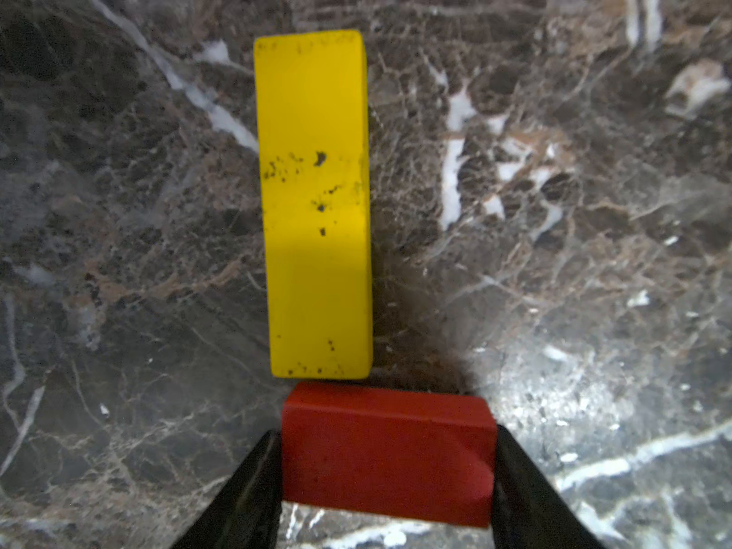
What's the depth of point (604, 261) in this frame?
Approximately 9.2 centimeters.
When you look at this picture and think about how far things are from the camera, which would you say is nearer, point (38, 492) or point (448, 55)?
Point (448, 55).
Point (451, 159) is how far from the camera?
Approximately 9.4 centimeters.
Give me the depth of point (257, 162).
Approximately 10.1 centimeters.
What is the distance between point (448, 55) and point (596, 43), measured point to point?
Approximately 4.2 centimeters.
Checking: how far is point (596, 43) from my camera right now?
Approximately 8.5 centimeters.
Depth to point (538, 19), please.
Approximately 8.6 centimeters.
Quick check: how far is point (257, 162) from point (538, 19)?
Approximately 9.4 centimeters.
